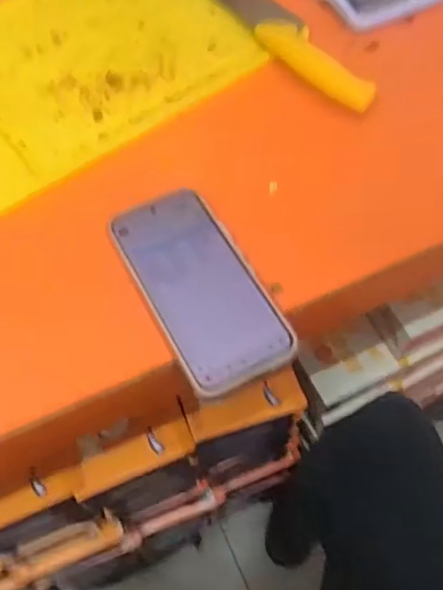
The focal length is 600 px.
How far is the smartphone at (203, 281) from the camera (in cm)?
44.3
